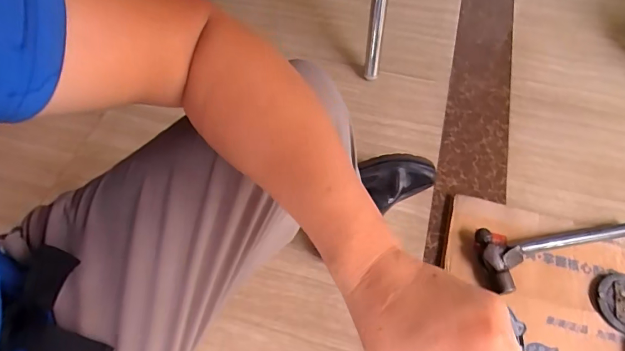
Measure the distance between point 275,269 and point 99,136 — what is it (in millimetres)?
560

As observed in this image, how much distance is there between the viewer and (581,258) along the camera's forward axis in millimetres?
756

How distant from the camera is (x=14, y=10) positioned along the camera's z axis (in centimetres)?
21.7

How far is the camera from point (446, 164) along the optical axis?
89.4 centimetres

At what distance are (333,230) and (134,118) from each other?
0.885 m

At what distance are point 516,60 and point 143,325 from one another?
41.47 inches

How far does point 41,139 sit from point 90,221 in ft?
2.295

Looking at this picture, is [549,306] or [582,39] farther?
[582,39]

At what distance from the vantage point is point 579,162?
88.0 centimetres

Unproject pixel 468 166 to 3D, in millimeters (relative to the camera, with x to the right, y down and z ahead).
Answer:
(354, -22, 892)

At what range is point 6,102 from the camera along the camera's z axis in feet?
0.756

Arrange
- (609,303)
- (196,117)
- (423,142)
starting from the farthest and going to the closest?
(423,142) → (609,303) → (196,117)

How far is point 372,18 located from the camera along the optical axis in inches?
43.72

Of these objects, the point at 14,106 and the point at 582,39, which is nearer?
the point at 14,106

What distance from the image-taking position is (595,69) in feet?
3.335

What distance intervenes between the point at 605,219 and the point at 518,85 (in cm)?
38.8

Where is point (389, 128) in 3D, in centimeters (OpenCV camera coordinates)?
(18.4, -11.2, 94.6)

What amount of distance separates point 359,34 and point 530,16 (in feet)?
1.835

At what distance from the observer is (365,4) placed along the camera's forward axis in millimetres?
1222

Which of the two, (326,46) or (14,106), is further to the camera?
(326,46)

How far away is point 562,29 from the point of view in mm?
1131

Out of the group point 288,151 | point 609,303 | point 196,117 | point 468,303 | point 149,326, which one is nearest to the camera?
point 468,303

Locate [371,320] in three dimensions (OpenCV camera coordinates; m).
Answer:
(0.035, 0.083, 0.237)
